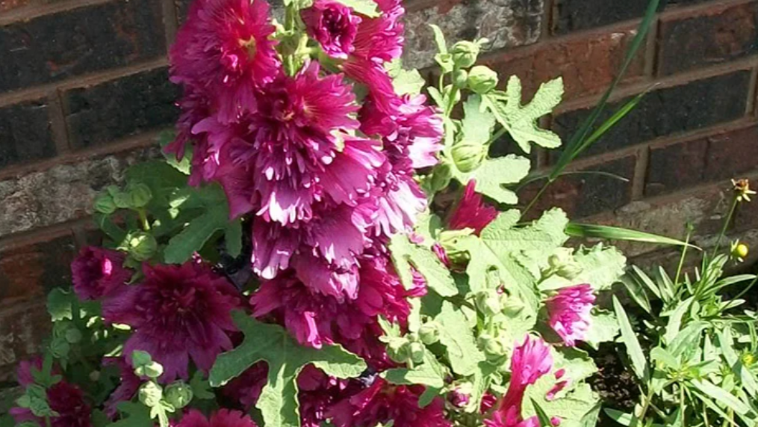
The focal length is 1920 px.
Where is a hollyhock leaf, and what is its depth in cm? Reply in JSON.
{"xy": [280, 375], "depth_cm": 146.7}
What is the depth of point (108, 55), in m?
1.70
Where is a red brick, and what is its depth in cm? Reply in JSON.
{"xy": [572, 63], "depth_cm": 190.3}
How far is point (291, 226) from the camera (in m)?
1.40
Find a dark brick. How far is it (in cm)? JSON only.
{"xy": [668, 111], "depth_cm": 200.0}
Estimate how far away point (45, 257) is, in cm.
181.1
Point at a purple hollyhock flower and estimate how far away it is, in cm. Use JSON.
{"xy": [226, 47], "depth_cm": 135.0}
